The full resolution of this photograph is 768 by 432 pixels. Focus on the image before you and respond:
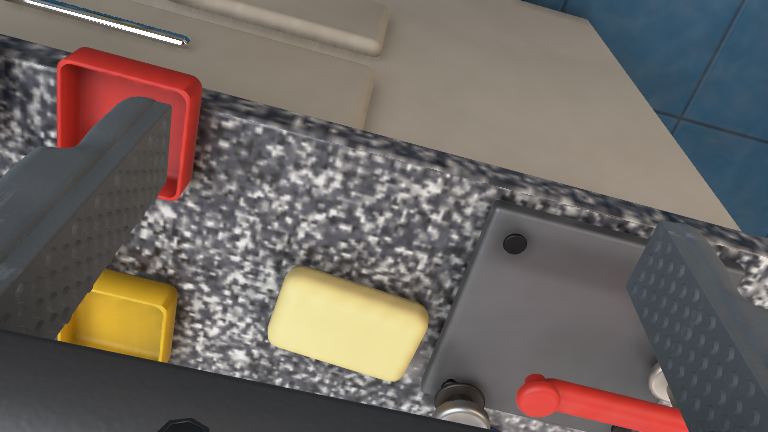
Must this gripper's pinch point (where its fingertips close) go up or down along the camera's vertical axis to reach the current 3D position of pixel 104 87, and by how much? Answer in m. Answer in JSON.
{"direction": "up", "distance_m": 0.078}

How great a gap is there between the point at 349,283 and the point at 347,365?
65 mm

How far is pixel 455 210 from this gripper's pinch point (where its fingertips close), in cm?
30.5

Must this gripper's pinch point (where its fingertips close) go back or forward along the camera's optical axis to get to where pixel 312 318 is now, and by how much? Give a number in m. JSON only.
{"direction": "forward", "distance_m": 0.322}

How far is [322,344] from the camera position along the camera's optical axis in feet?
1.596

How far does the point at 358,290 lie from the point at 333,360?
0.198ft

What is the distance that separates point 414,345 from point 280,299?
10.2 centimetres

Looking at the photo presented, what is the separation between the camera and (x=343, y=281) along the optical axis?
47.8 centimetres

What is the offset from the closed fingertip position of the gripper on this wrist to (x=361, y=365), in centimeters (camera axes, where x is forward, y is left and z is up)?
(34.2, 2.3, -11.5)

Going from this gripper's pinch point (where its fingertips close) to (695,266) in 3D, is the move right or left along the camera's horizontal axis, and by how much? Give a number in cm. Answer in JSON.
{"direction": "right", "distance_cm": 5.7}

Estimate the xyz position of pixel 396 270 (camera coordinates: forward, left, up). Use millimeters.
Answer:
(484, -9, -40)

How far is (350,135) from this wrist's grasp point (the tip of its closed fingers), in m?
0.299

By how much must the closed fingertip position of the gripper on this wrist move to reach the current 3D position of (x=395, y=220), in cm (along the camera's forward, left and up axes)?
(31.0, -0.2, -0.7)

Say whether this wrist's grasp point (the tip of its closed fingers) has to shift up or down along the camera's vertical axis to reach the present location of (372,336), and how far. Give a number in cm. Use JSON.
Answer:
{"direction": "down", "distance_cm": 9.0}

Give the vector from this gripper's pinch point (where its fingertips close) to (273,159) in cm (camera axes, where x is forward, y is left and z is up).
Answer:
(29.2, 8.0, 3.4)

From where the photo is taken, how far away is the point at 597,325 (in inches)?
18.91

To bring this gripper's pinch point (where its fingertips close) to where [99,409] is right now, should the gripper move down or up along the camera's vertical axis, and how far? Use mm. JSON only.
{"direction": "down", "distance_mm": 21}

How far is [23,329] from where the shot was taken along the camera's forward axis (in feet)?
0.307

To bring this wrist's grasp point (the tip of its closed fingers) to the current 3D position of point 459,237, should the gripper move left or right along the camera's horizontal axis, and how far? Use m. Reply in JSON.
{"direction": "right", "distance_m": 0.046}

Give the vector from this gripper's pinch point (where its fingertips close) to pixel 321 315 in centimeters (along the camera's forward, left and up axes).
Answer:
(32.0, 5.1, -7.4)
